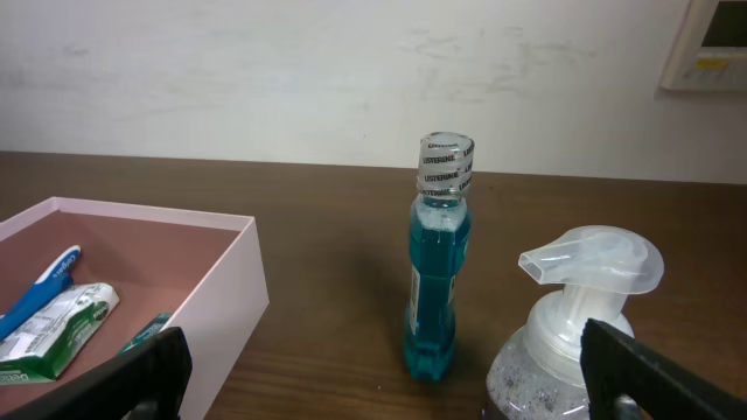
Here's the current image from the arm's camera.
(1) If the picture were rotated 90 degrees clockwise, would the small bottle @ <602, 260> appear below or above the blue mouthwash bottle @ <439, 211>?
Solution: Below
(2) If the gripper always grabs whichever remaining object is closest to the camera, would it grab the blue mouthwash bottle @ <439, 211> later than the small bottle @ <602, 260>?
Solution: Yes
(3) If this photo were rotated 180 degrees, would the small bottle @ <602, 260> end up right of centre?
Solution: No
